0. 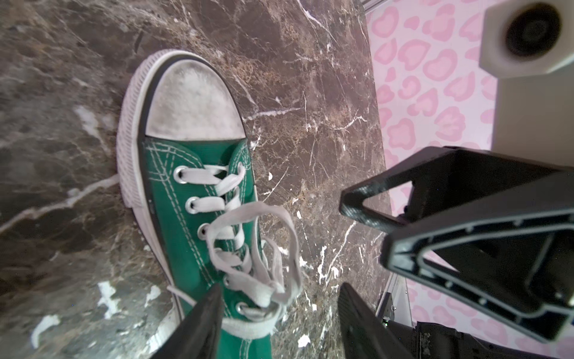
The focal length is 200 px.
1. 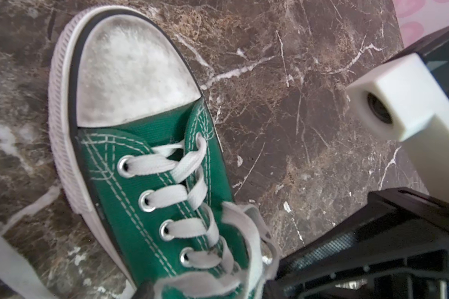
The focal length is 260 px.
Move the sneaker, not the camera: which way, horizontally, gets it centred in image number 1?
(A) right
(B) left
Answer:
A
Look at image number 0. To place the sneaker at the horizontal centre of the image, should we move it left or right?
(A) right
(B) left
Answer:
A
